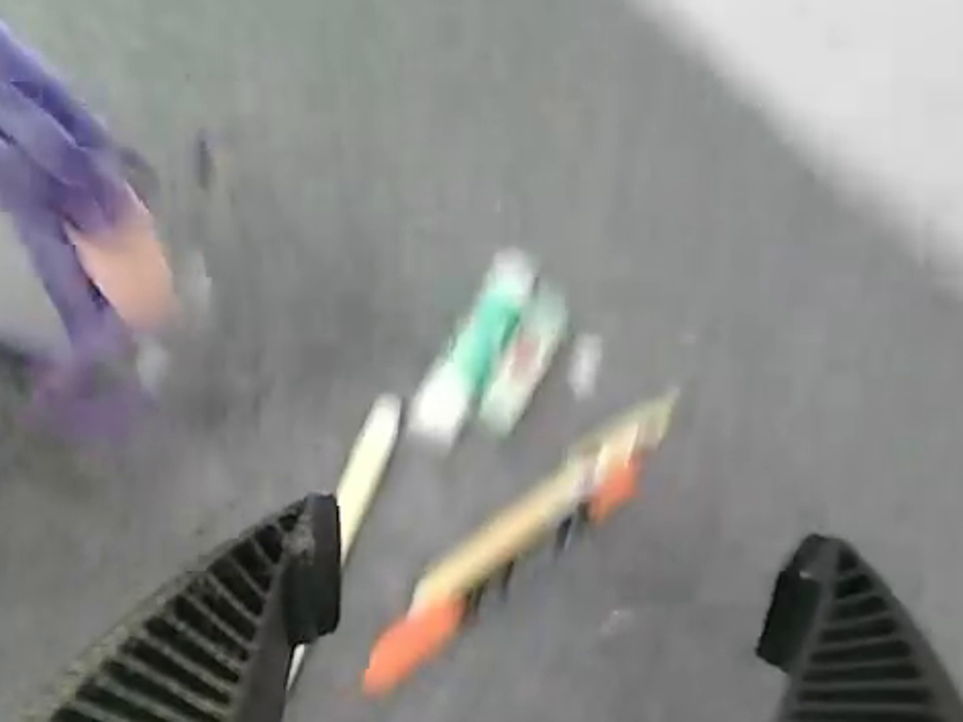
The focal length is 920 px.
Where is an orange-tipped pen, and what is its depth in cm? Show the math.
Location: (427, 629)
Endpoints: (361, 680), (462, 603)
Size in the image = √((462 − 361)² + (680 − 603)²) = 127 px
Real size ≈ 4.7 cm
Depth = focal length × real size ÷ size in the image = 920 × 4.7 ÷ 127 = 34.0 cm
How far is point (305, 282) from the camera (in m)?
0.37
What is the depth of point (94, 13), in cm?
38.0
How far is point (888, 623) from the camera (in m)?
0.11
